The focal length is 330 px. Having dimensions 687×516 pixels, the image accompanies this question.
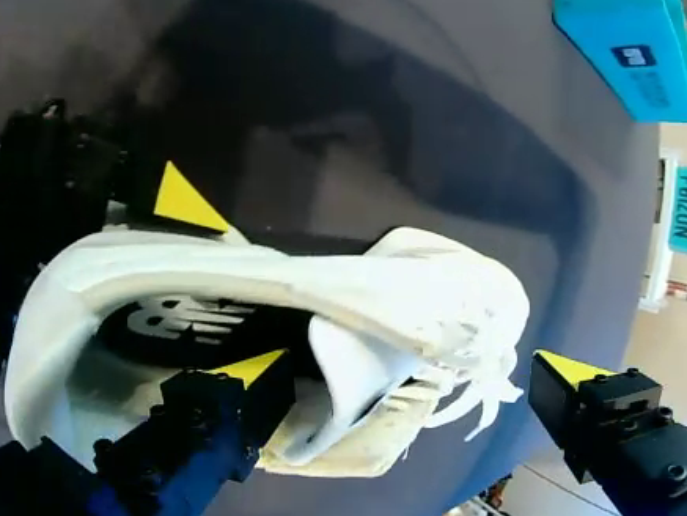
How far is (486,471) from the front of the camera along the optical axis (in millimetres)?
363

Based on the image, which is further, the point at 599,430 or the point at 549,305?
the point at 549,305

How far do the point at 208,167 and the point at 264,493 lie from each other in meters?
0.233

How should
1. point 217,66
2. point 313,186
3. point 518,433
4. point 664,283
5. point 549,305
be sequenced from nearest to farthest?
point 217,66 < point 313,186 < point 549,305 < point 518,433 < point 664,283

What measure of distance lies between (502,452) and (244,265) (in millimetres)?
457

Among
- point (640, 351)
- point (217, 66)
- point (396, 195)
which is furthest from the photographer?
point (640, 351)

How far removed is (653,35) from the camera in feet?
0.565

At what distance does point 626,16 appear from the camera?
0.172 m

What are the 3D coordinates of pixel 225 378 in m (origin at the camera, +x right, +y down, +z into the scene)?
(-0.035, 0.034, 0.086)

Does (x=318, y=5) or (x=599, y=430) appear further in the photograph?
(x=318, y=5)

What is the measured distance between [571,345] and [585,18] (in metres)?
0.453

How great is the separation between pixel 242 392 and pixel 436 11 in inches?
10.05

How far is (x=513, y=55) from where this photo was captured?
22.8 cm

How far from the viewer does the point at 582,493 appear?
54.14 inches

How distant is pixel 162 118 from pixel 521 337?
0.370 m

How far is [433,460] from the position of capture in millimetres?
293

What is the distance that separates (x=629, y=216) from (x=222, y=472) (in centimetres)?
68.7

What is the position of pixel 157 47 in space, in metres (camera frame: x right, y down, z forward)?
(-0.103, -0.102, 0.126)

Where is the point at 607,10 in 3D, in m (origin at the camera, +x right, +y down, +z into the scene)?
(0.255, -0.257, 0.182)

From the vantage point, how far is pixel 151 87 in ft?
0.430

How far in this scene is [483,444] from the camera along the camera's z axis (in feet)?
1.098

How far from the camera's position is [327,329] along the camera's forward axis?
0.291ft

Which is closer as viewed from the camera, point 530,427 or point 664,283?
point 530,427
